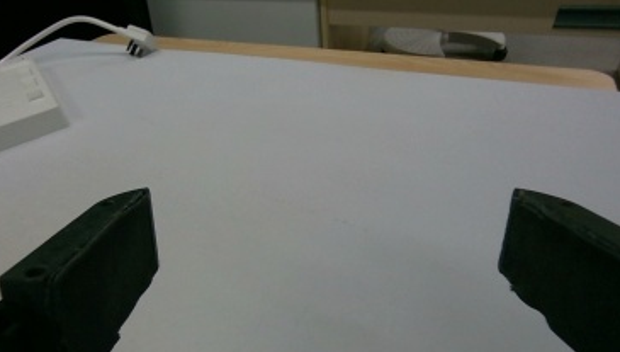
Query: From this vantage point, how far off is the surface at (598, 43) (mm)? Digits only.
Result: 1267
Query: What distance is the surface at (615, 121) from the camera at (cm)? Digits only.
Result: 30.3
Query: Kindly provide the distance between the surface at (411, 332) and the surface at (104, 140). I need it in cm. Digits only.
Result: 31.6
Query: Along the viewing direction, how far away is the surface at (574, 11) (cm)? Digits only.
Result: 115.9
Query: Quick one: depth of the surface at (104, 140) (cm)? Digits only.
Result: 34.4
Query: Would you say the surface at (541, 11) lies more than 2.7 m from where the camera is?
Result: No.
